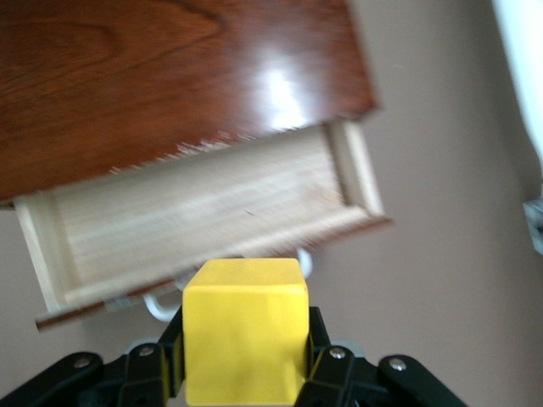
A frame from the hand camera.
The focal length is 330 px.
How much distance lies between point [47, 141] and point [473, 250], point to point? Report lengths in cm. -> I'd say 59 cm.
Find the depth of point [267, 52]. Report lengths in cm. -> It's 28 cm away.
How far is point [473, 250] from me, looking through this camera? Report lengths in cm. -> That's 53 cm.
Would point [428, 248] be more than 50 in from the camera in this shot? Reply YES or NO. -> NO
